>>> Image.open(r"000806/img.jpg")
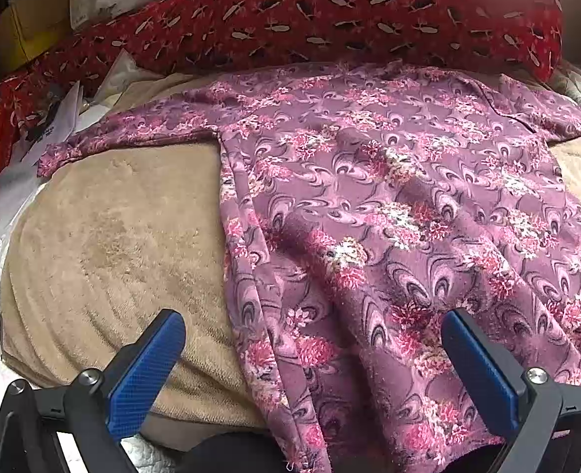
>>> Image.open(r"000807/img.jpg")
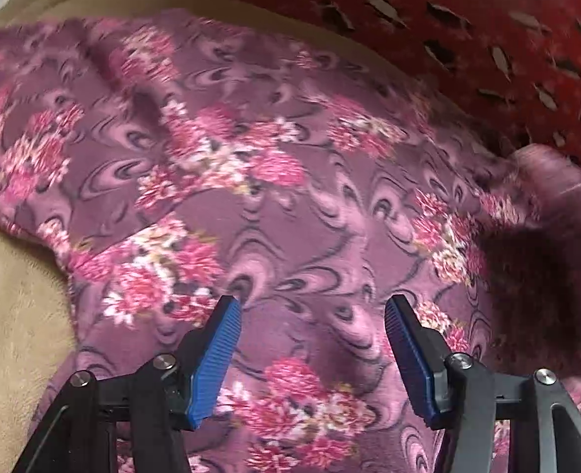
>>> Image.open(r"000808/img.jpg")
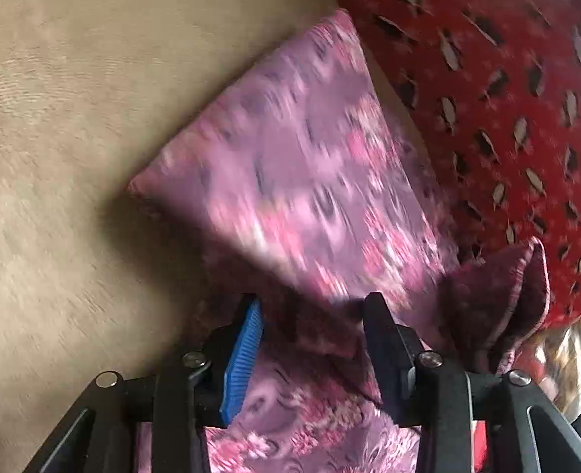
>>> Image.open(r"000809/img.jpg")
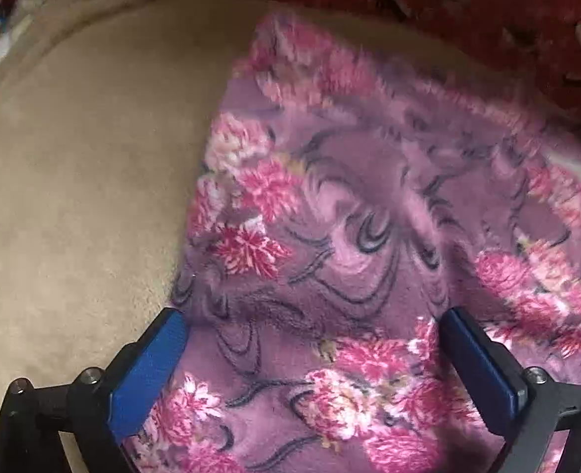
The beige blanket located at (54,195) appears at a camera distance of 4.6 inches.
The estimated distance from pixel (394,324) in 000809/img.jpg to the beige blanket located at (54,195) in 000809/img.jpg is 6.4 inches.
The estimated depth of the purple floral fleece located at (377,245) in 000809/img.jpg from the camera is 4.3 inches.
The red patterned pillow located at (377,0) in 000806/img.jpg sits 17.6 inches from the camera.
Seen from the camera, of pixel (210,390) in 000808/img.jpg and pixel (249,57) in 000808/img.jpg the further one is pixel (249,57) in 000808/img.jpg.
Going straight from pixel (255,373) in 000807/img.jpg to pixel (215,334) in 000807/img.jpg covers 1.0 inches.
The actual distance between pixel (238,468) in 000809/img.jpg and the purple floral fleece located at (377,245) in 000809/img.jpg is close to 3.8 inches.
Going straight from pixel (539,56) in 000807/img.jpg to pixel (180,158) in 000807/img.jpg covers 15.2 inches.
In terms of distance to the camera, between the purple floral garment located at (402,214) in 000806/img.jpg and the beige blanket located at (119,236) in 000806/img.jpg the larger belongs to the beige blanket.
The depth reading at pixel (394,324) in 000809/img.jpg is 4.0 inches.
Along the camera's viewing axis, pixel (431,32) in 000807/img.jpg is 10.0 inches out.
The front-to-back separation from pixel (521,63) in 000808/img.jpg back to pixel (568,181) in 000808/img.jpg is 2.3 inches.
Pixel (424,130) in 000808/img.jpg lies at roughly 14.5 inches from the camera.
